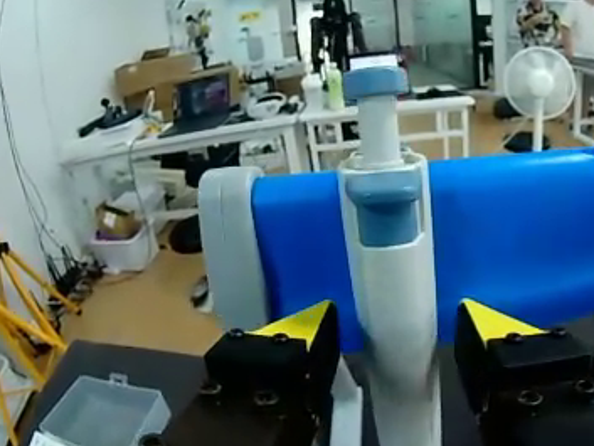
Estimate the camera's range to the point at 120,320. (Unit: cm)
173.5cm.
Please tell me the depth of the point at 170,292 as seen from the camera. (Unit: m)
1.906m.
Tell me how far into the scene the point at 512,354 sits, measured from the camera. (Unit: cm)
6.8cm.
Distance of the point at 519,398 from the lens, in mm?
62mm.
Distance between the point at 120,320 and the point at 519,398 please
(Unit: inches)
79.9in.
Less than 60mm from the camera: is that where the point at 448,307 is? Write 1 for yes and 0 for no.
0
